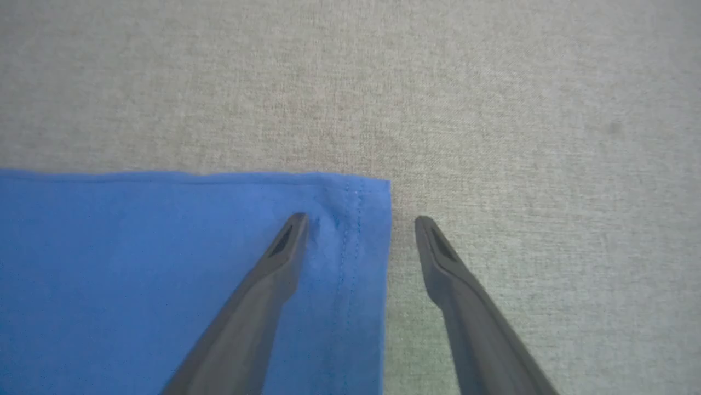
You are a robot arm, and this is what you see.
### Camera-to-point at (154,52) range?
roughly 12.3 cm

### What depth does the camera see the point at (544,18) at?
roughly 14.7 cm

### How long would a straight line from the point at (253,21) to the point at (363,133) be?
roughly 7.9 cm

